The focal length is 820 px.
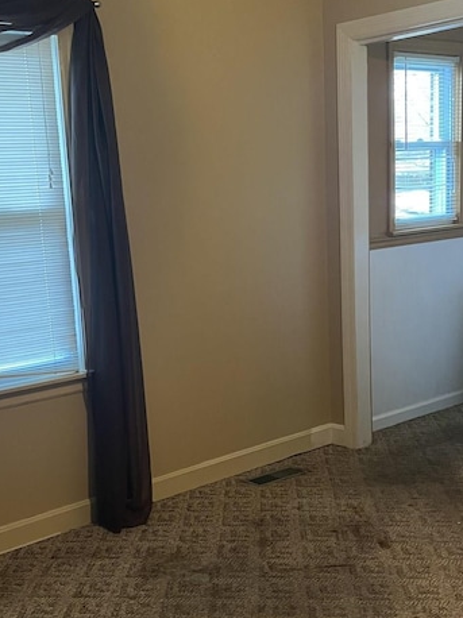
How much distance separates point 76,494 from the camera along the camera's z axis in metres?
3.34

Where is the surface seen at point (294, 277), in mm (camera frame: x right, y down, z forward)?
(313, -154, 4143)

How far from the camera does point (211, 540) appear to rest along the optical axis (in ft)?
10.5

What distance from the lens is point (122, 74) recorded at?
336 centimetres

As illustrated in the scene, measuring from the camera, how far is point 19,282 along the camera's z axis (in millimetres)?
3138

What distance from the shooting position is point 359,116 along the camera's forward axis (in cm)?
413

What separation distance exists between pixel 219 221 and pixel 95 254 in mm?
774

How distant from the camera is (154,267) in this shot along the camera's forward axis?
11.6 feet

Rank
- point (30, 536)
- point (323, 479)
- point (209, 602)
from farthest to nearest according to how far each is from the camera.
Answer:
point (323, 479), point (30, 536), point (209, 602)

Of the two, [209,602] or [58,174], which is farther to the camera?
[58,174]

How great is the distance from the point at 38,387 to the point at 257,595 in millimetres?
1171

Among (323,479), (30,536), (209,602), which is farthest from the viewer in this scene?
(323,479)

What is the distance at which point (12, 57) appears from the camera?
3.07m

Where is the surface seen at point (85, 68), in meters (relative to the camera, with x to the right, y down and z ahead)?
(-0.56, -0.91, 3.15)

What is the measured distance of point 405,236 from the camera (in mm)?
4648

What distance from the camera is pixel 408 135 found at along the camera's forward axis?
4.71 meters

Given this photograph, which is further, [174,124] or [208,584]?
[174,124]

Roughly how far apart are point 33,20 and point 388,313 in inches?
97.7

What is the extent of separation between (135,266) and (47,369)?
0.58m

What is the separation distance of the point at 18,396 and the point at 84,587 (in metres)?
0.79

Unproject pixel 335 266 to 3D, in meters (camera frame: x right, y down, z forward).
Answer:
(0.53, -0.21, 4.26)

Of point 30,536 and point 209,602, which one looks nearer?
point 209,602

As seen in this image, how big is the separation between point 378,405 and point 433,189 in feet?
4.32
